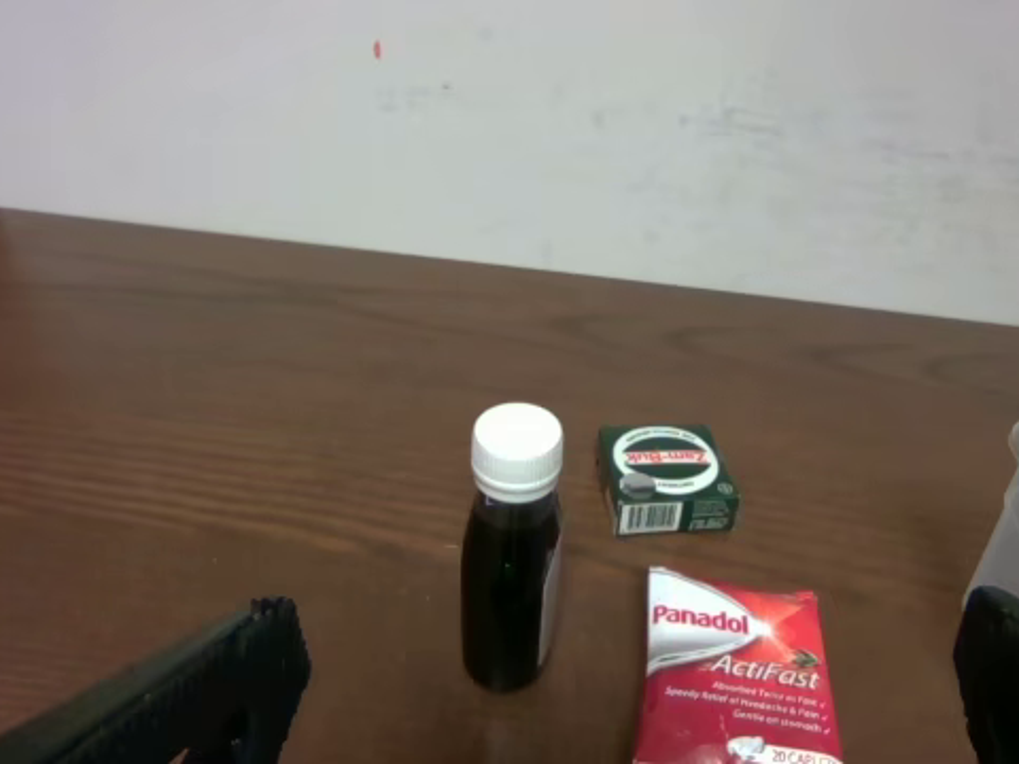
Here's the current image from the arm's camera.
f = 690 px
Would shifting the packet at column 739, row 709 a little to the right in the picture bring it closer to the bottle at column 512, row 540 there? No.
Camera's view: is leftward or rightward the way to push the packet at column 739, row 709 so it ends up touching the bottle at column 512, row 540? Leftward.
